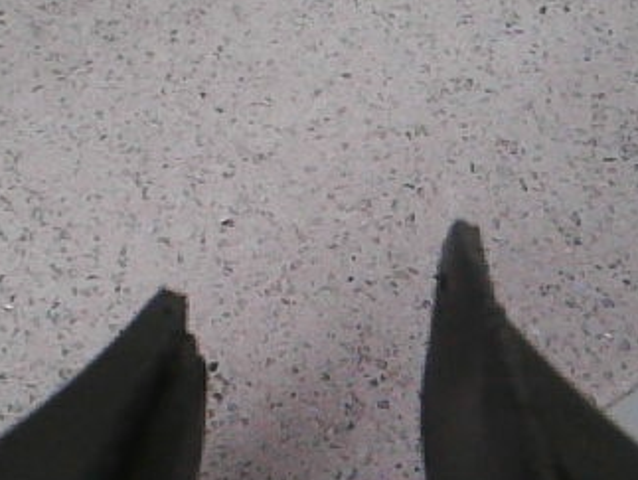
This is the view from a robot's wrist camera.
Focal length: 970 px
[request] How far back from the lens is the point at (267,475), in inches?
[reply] 10.1
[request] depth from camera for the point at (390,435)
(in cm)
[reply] 26.1
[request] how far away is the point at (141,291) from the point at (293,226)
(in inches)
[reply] 1.8
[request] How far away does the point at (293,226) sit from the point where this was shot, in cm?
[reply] 28.2
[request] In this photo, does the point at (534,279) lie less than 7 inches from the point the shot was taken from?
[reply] Nope
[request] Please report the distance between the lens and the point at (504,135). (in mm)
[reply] 294
